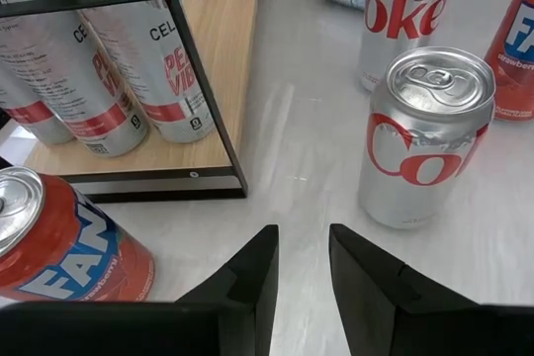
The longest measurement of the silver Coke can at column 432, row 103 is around 12.2 cm.
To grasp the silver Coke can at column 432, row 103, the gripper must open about 6.3 cm.
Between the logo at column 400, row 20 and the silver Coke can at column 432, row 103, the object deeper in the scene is the logo.
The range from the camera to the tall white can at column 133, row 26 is 18.2 cm.
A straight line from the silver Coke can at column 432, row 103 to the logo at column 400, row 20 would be 13.7 cm long.
